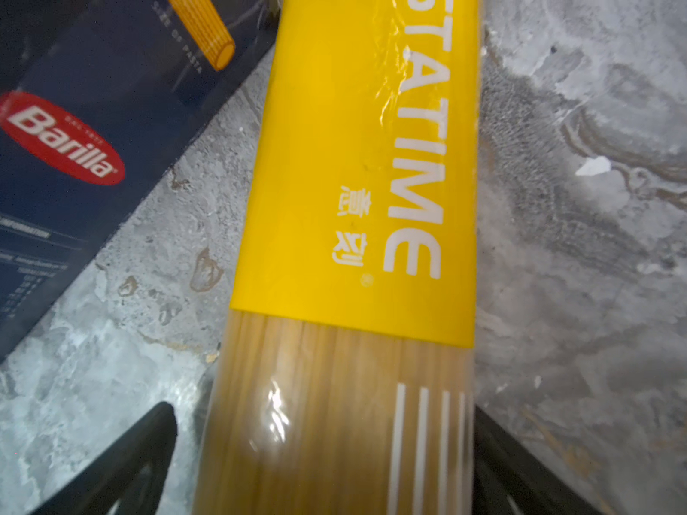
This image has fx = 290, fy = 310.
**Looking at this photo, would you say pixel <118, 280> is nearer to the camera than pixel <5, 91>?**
No.

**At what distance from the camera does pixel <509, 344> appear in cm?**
The depth is 10.8cm.

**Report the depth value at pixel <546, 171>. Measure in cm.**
That's 12.0cm.

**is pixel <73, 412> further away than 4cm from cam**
Yes.

